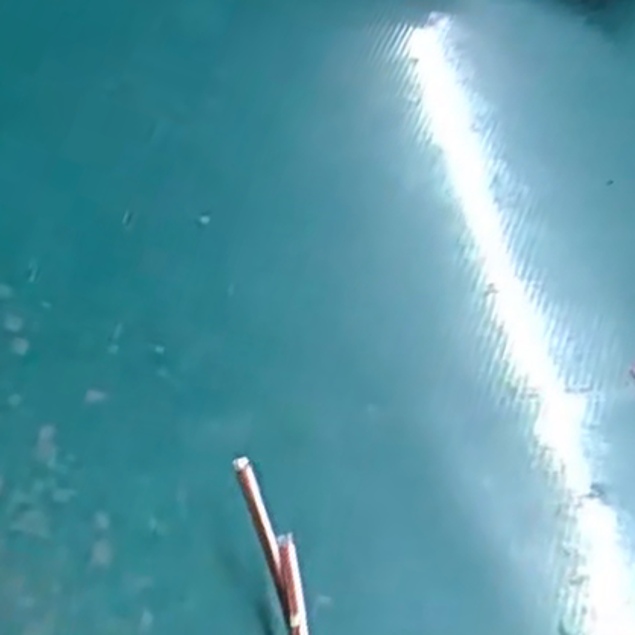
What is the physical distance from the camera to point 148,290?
0.866 ft

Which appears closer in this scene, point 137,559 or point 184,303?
point 137,559

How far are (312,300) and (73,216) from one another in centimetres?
6.6

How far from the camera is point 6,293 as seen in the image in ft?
0.861

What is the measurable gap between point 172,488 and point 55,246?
74mm

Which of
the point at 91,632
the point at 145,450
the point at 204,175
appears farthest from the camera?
the point at 204,175

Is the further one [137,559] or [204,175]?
[204,175]

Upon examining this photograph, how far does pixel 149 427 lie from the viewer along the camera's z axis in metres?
0.242

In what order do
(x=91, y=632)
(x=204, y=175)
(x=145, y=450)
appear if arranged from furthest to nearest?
1. (x=204, y=175)
2. (x=145, y=450)
3. (x=91, y=632)

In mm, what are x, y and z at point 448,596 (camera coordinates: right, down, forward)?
(24, 52, 221)

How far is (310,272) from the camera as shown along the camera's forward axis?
263mm

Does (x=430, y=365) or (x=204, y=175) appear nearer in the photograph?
(x=430, y=365)

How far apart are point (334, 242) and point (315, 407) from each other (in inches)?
1.76

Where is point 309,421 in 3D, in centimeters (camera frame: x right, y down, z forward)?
(-0.2, 2.1, 24.1)

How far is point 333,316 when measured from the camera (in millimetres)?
254

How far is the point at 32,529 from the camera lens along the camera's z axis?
228 mm

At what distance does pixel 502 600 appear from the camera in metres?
0.220

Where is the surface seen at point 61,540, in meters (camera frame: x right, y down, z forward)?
(-0.049, 0.043, 0.227)

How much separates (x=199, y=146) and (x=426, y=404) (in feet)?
0.328

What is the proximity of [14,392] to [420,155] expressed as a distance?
11.4 cm

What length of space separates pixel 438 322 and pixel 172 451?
0.206 feet

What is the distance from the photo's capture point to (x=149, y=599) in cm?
22.0

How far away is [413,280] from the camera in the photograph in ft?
0.855
